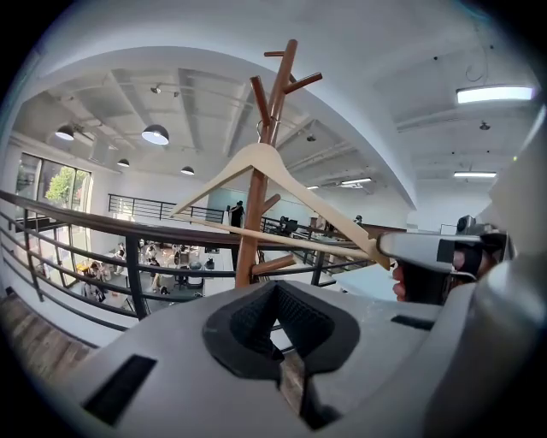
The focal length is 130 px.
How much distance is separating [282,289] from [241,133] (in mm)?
4867

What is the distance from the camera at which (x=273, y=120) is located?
0.217m

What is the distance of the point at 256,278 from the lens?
0.233m

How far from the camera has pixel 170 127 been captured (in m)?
2.973

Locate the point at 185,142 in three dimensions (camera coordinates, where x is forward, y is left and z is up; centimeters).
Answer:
(384.9, 333.8, 284.0)

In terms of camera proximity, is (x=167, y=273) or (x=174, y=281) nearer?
(x=167, y=273)

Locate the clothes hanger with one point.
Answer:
(256, 161)

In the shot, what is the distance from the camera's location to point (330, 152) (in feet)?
12.157

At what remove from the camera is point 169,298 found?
0.561 m

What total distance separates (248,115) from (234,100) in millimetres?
641

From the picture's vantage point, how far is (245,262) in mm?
228

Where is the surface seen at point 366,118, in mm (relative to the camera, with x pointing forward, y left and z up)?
(1157, -1134, 1237)

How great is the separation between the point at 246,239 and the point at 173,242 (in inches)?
24.01

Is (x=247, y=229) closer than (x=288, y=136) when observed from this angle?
Yes

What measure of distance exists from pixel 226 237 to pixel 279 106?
0.664m

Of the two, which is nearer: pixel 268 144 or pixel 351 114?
pixel 268 144

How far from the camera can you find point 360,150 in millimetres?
1448

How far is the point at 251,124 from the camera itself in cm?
335.0
